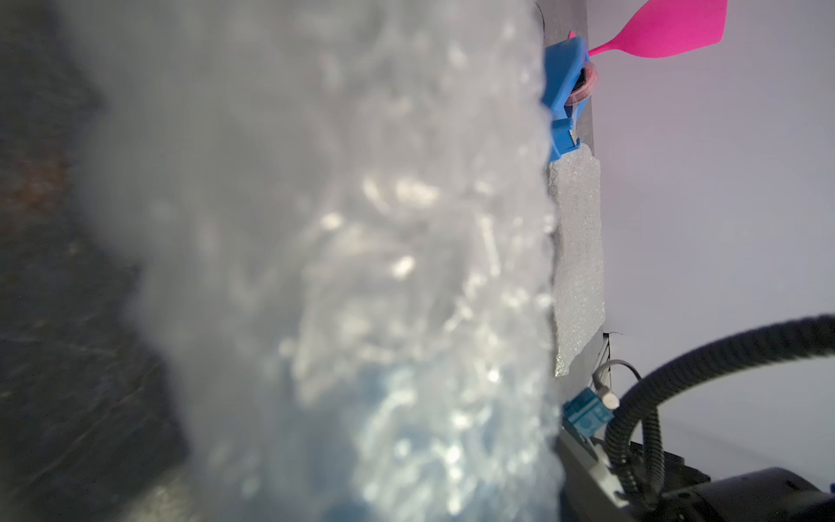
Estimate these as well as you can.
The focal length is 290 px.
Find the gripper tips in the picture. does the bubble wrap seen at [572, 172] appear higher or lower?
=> In the picture, the bubble wrap seen at [572, 172] appears higher than the gripper tips.
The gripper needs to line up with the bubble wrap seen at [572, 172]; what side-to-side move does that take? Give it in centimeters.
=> For the fingers to line up with the bubble wrap seen at [572, 172], the hand should shift 21.8 centimeters right.
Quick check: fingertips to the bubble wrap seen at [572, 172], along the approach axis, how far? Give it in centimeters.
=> Projected onto the approach axis, the distance from the fingertips to the bubble wrap seen at [572, 172] comes to 36.6 centimeters.
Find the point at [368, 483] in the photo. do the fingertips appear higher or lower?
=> The fingertips are higher in the photo.
